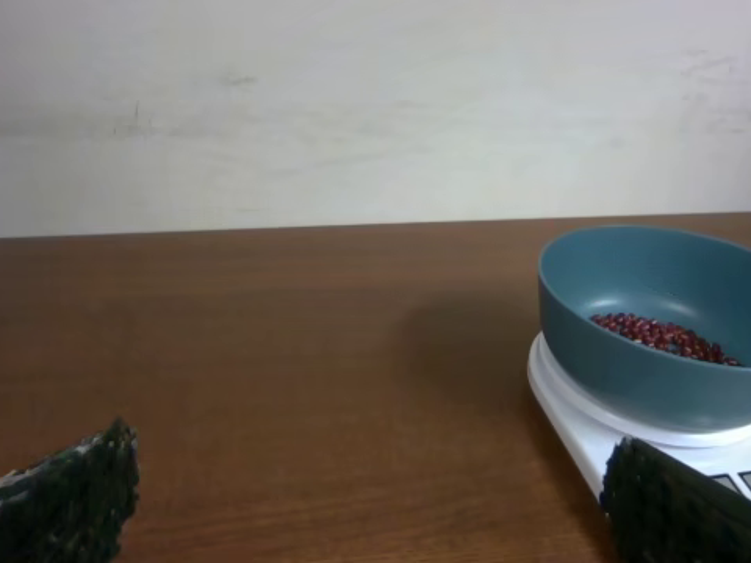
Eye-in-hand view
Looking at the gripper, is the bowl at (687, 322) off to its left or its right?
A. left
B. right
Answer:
B.
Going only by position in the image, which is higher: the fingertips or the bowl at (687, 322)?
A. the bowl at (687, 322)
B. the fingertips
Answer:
A.
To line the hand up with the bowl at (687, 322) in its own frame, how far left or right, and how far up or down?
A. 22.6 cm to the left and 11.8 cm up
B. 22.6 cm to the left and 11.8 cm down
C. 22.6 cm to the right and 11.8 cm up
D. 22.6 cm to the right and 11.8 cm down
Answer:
D.
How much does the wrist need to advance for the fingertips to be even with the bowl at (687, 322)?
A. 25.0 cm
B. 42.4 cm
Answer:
A.
